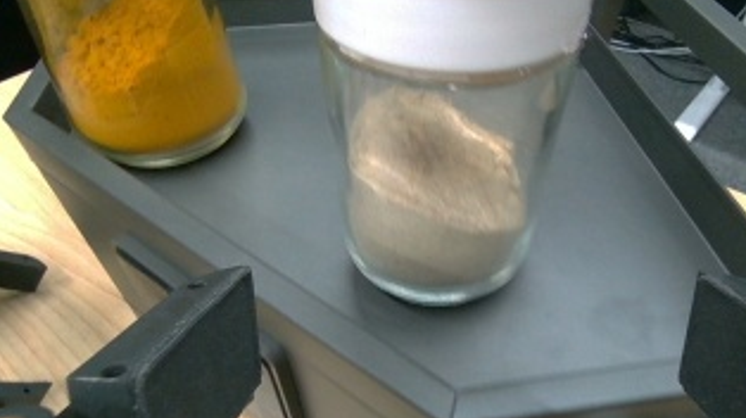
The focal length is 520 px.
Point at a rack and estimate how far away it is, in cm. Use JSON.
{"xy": [656, 245], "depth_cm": 21.2}
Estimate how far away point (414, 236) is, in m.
0.151
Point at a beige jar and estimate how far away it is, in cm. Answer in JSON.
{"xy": [445, 195], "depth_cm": 13.9}
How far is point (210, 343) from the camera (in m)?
0.077
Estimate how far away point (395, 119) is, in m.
0.125
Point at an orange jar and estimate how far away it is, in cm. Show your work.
Location: (136, 67)
Edge pixels: (54, 81), (223, 25)
Size in pixels = sqrt((223 - 54)^2 + (81 - 25)^2) = 178 px
Real size: about 6.7 cm
Depth = focal length * real size / size in pixels = 520 * 6.7 / 178 = 19.6 cm
